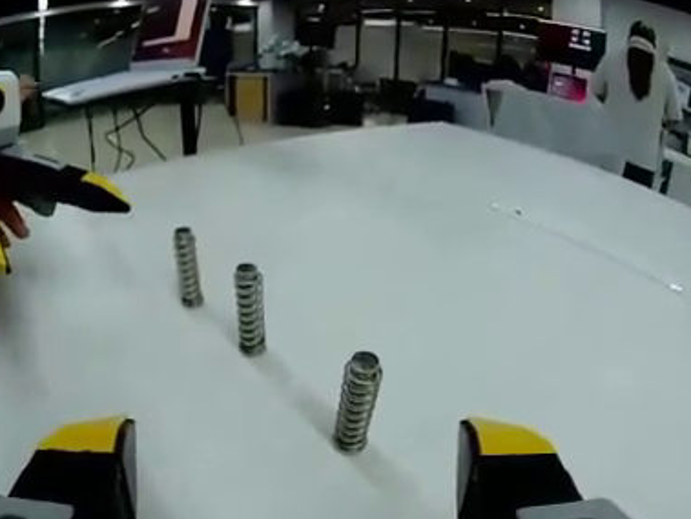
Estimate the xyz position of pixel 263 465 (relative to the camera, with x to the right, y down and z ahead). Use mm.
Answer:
(-35, 96, 158)

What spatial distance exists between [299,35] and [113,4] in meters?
2.631

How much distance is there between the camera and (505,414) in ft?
0.638

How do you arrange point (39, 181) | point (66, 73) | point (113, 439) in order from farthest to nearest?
point (66, 73), point (39, 181), point (113, 439)

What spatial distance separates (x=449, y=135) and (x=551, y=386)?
872mm

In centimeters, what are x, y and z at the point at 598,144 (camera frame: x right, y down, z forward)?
(93.9, -40.3, 113.9)

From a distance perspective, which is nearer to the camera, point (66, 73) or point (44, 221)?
point (44, 221)

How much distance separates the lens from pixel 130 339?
22.3cm

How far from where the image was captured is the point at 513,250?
0.384m

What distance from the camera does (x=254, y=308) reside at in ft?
0.681

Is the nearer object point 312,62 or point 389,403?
point 389,403

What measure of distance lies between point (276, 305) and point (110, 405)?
136 millimetres

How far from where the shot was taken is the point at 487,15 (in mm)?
3860

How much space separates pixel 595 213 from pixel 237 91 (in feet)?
15.675

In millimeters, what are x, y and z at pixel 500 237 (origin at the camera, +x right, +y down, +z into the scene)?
(176, -24, 411)

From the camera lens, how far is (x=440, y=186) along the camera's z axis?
560mm

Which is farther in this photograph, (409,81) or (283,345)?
(409,81)

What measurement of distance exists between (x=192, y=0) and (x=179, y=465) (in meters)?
0.749

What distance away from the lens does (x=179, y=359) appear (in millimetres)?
214

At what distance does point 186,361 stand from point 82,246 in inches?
8.72

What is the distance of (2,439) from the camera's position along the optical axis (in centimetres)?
13.0

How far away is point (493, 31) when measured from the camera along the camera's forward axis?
3.897 m

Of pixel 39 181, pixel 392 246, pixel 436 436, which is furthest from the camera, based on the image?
pixel 392 246
